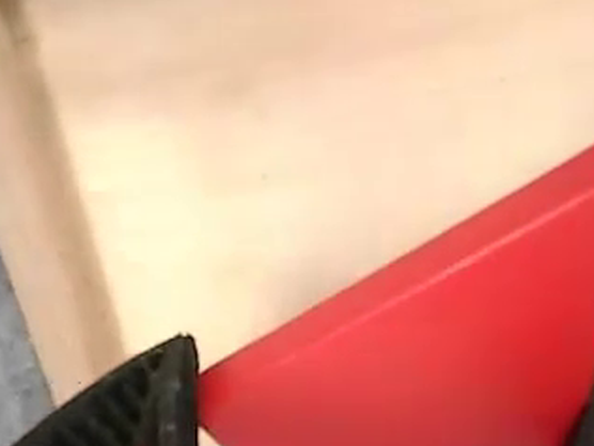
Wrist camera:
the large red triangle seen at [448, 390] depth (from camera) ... 11 cm
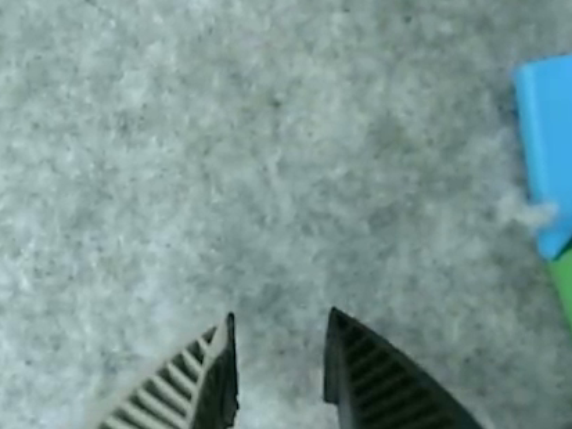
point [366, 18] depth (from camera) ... 12 cm
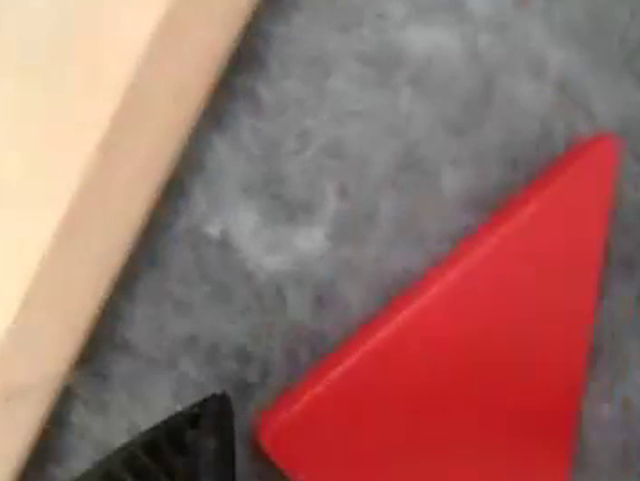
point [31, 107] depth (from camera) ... 11 cm
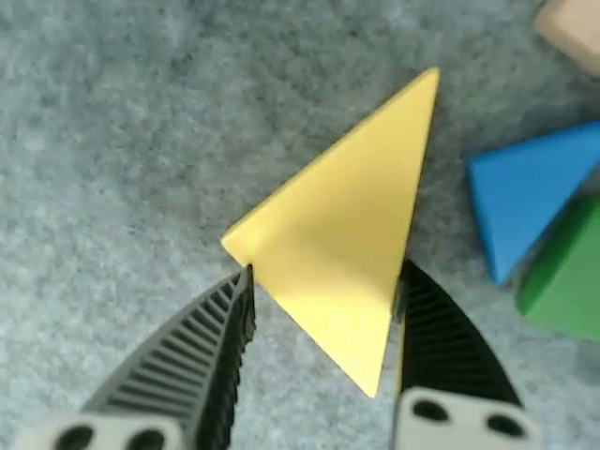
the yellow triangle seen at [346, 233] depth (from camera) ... 11 cm
